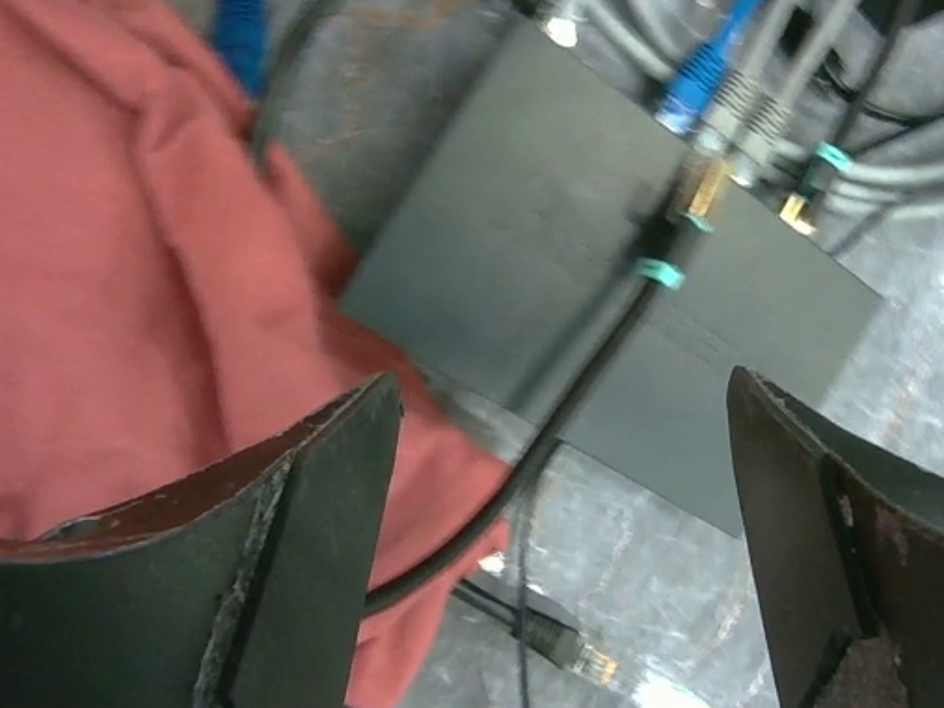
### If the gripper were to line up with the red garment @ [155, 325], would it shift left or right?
Pretty sure it's left.

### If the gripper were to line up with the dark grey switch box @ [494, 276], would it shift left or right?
Pretty sure it's left.

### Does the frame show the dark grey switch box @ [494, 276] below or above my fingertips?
In the frame, the dark grey switch box @ [494, 276] is above the fingertips.

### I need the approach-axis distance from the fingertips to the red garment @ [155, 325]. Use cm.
About 3.8 centimetres.

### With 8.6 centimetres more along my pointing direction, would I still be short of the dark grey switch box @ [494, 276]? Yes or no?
No.

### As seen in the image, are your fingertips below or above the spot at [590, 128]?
The fingertips appear below the spot at [590, 128] in the image.

